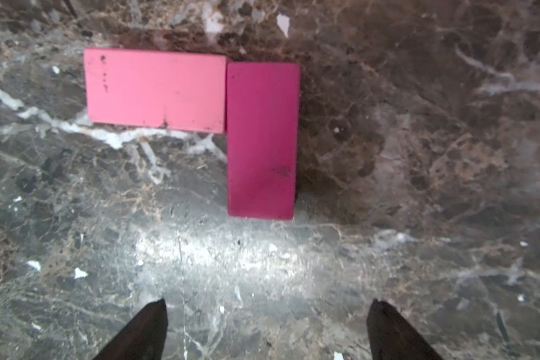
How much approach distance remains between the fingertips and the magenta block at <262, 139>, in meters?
0.039 m

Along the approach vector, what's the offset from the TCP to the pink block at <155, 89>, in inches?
1.9 in

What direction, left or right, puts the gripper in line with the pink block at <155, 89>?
left

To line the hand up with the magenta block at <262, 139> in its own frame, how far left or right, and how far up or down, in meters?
0.002 m to the left, 0.047 m up

